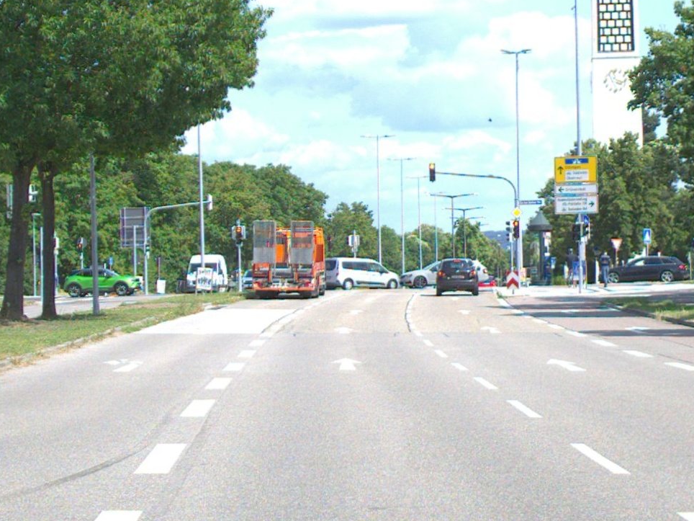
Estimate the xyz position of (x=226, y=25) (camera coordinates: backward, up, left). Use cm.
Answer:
(-6063, 572, 295)

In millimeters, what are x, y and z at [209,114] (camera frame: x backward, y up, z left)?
(-63698, 3721, 3534)

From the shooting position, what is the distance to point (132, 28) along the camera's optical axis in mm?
58735

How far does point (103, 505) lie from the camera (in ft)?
50.9

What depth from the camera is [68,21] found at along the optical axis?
187 ft

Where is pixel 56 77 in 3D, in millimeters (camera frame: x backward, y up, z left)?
(-58166, 4279, 6840)

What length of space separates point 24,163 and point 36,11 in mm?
3647

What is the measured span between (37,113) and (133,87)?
4.95 metres

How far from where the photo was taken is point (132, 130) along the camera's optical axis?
2453 inches

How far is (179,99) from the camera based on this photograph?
6261 centimetres

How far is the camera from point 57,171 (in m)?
62.0

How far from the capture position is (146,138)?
6491 cm

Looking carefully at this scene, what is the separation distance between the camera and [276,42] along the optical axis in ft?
214

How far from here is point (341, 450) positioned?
796 inches

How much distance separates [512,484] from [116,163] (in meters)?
54.8
